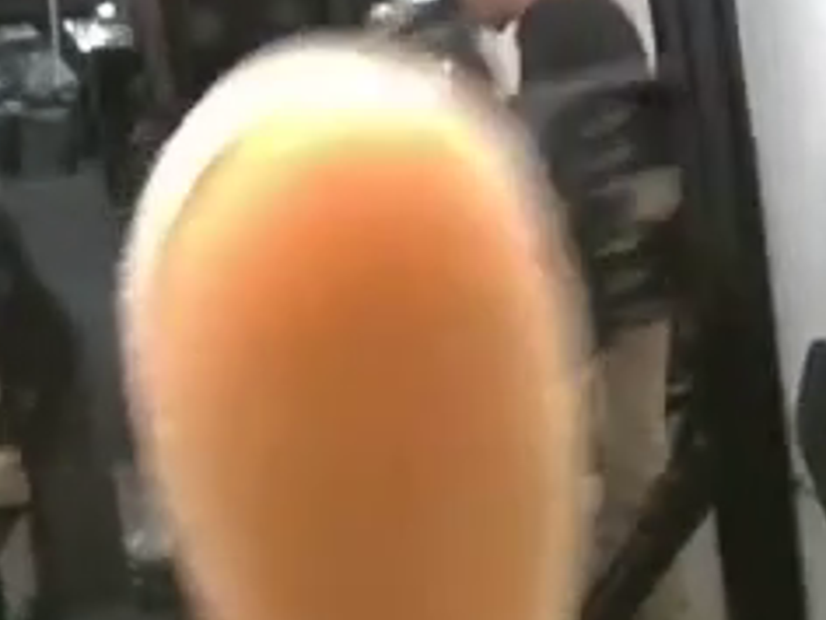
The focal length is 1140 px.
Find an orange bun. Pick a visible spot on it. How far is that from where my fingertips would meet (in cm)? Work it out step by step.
Where the fingertips would meet: at (413, 386), depth ≈ 11.0 cm
Orange bun: at (351, 334), depth ≈ 13.0 cm
Ahead = object depth − fingertip depth = 13.0 − 11.0 = 2.0 cm
Right of the fingertips ≈ -0.5 cm
Down from the fingertips ≈ -0.2 cm
Total distance = √(ahead² + right² + down²) = √(2.0² + (-0.5)² + (-0.2)²) = 2.1 cm
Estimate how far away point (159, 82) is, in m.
0.27
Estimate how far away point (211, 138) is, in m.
0.14
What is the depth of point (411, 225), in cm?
12.9
